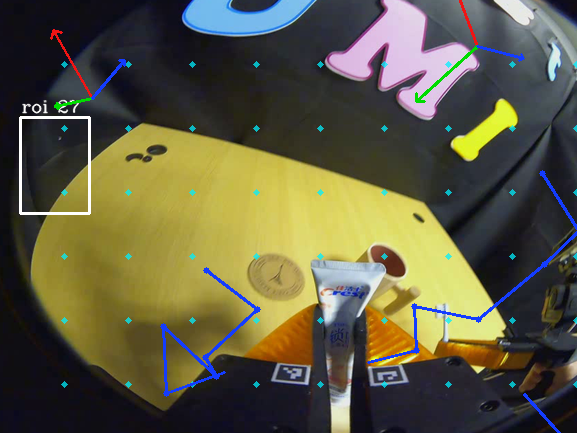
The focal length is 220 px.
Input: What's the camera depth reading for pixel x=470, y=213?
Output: 72.2 cm
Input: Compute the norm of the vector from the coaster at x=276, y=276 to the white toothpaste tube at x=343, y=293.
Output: 24.6 cm
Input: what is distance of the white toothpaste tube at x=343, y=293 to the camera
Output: 11.6 cm
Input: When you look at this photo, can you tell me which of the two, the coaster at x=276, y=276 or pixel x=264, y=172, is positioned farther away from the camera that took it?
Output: Pixel x=264, y=172
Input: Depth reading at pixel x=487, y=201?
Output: 64.9 cm
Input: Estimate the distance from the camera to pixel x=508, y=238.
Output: 58.1 cm
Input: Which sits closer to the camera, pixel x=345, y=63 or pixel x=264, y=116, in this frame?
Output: Pixel x=345, y=63
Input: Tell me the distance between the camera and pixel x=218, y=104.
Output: 48.4 cm
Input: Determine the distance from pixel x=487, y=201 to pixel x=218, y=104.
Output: 106.5 cm
